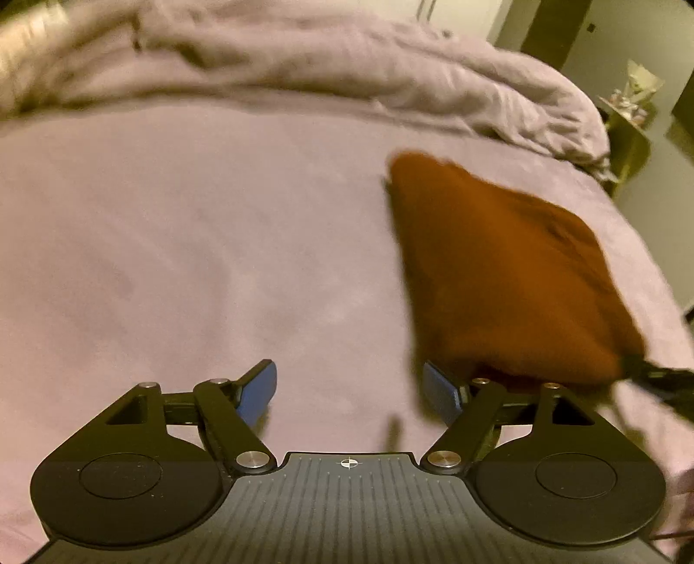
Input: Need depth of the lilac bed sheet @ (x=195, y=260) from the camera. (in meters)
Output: 0.231 meters
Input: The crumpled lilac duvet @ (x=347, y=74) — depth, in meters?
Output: 0.427 meters
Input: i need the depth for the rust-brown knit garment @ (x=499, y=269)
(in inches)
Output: 8.2 inches
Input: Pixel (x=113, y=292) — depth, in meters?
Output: 0.196 meters
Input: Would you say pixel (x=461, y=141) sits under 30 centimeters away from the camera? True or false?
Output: false
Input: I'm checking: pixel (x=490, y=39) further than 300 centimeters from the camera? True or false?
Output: false
